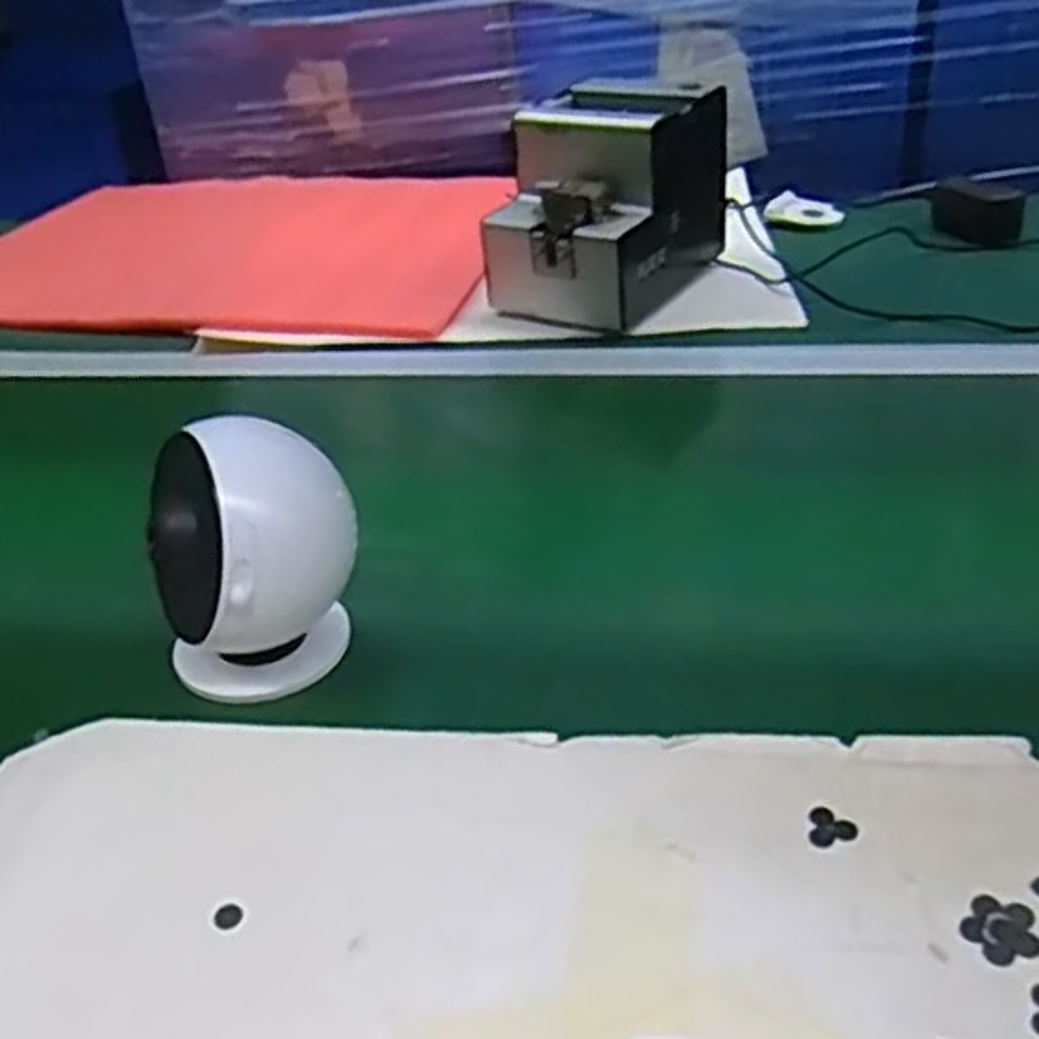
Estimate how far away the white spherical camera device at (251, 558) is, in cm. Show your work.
Endpoints: (247, 416), (247, 704)
True size: about 13.3 cm
Apparent size = 704 - 416 = 288 px
Focal length: about 1100 px
Distance from the camera = focal length * true size / apparent size = 1100 * 13.3 / 288 = 50.8 cm
